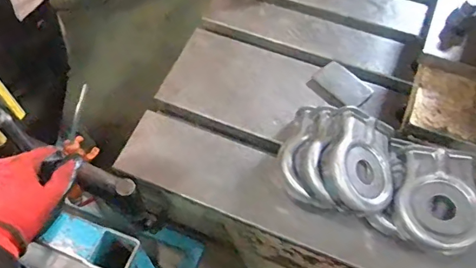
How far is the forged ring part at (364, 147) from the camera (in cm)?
53.3
